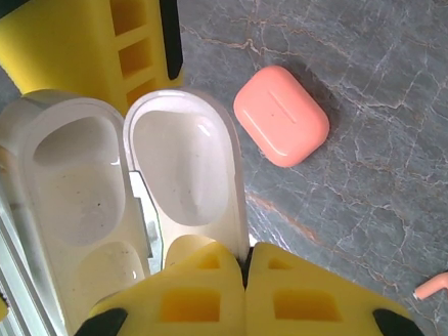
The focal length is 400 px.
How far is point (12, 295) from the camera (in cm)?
36.4
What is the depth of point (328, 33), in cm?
24.9
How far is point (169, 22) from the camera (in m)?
0.104
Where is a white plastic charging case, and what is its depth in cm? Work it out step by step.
Pixel: (73, 175)
Endpoints: (17, 225), (239, 154)
Size in pixels = √((239 - 17)² + (225 - 154)²) = 233 px
Physical size ≈ 4.4 cm
Distance from the camera = focal length · physical size / size in pixels = 400 · 4.4 / 233 = 7.6 cm
